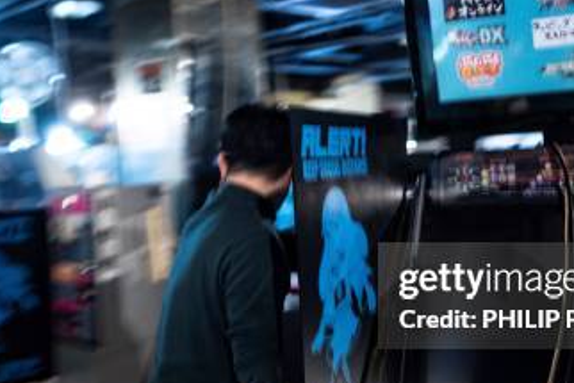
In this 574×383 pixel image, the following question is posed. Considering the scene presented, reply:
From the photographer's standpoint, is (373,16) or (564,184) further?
(373,16)

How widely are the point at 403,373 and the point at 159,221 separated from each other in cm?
221

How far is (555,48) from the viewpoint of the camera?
219 cm

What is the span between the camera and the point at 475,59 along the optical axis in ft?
7.55

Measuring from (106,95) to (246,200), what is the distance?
2611 millimetres

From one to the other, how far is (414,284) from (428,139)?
1.69 feet

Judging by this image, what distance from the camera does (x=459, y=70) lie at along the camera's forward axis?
233 cm

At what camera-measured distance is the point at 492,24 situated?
225cm

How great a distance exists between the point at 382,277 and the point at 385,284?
0.03m

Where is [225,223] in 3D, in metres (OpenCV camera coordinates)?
(-0.19, 0.10, 2.31)

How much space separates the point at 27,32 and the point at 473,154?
23.0 ft

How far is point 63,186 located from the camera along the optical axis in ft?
14.5

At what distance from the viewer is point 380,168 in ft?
7.54

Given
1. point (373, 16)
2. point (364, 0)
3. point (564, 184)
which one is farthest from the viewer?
point (373, 16)

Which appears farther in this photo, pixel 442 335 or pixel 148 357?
pixel 148 357

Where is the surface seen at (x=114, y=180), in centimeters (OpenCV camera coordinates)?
(-102, -6, 435)

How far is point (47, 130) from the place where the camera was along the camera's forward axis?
10.2 metres

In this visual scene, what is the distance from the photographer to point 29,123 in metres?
7.80

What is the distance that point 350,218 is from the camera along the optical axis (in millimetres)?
2074

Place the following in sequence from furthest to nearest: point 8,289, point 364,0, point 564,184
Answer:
point 364,0 > point 8,289 > point 564,184

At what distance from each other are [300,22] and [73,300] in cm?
390

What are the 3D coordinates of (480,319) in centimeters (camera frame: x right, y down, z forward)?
(59, 39, 226)

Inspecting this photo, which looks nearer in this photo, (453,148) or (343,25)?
(453,148)
